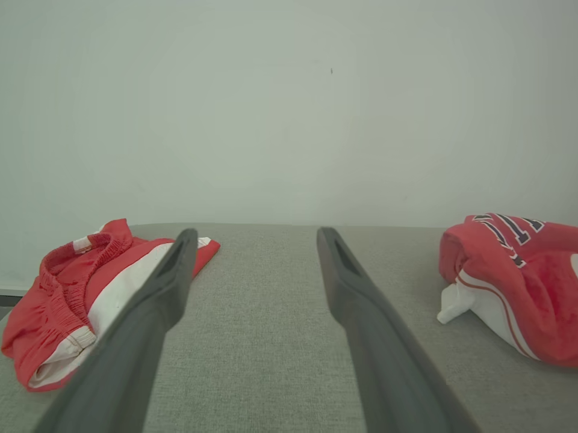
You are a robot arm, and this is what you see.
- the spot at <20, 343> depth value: 21.2 centimeters.
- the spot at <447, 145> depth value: 62.3 centimeters.
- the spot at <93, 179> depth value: 57.8 centimeters.
